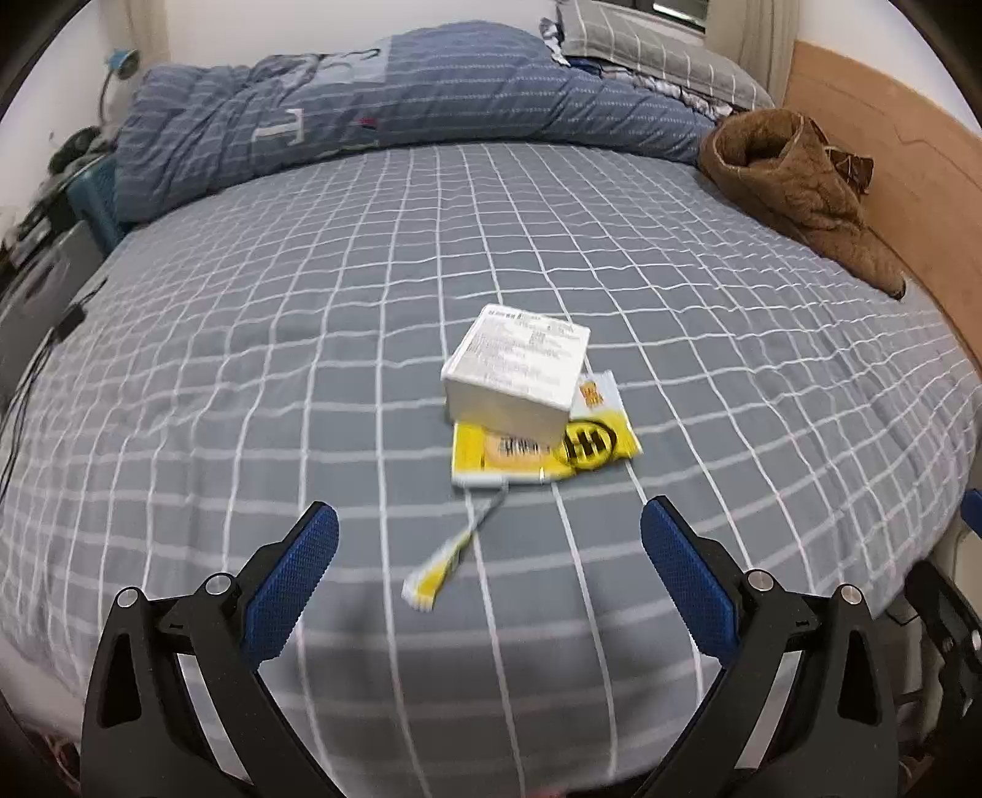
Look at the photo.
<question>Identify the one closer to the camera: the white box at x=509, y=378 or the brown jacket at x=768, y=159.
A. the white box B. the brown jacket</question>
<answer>A</answer>
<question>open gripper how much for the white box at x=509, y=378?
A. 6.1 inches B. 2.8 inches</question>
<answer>B</answer>
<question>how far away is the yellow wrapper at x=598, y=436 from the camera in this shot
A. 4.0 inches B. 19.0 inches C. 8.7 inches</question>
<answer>C</answer>
